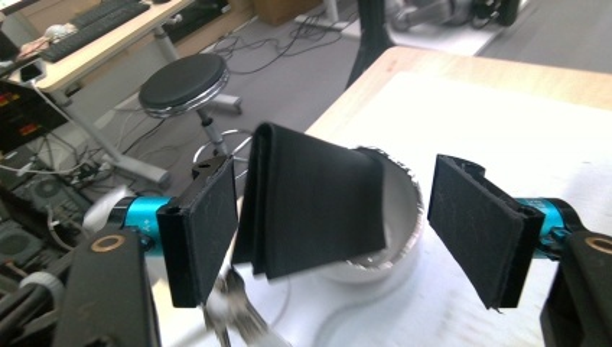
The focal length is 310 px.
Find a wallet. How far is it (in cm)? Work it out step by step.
Location: (311, 223)
Endpoints: (305, 269), (327, 141)
Size in pixels = √((327 - 305)² + (269 - 141)²) = 130 px
True size ≈ 9.3 cm
Distance from the camera = focal length · true size / size in pixels = 310 · 9.3 / 130 = 22.2 cm
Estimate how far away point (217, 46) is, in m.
2.453
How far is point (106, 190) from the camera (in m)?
1.589
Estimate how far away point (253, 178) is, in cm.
18.5
